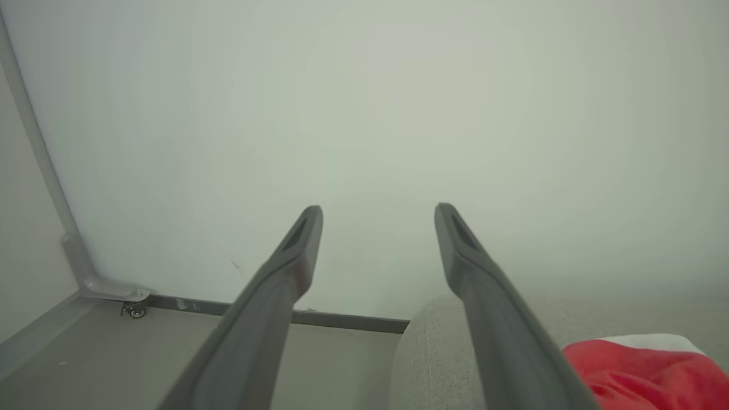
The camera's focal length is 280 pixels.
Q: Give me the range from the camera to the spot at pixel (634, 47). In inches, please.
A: ~18.5 in.
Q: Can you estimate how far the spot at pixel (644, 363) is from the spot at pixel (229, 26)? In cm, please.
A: ~74.0 cm.
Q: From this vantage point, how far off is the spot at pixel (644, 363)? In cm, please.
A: ~16.4 cm.
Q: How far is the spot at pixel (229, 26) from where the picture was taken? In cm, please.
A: ~56.6 cm.
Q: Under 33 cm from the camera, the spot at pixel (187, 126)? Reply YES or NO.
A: NO.
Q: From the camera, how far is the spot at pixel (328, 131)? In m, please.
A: ~0.614 m.
